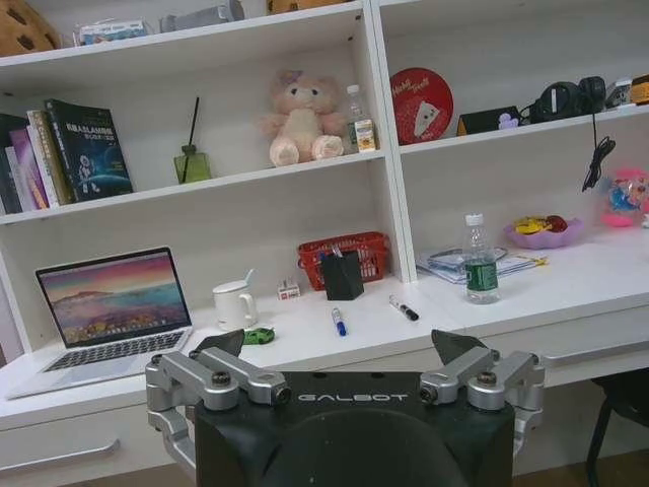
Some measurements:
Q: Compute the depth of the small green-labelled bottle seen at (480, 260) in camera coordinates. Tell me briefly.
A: 772 millimetres.
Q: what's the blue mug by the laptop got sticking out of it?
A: The mug by the laptop is actually white, and it has a thin handle like a spoon's sticking out.
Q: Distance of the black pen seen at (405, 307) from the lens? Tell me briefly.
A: I'd say 820 millimetres.
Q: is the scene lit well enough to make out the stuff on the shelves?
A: Yes, the lighting is fairly even and the shelf items are easy to make out, though the image is a little soft.
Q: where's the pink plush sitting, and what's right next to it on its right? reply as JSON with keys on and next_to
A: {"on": "white shelf", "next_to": "clear plastic bottle"}
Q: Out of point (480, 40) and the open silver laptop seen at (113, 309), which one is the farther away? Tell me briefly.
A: Point (480, 40) is further.
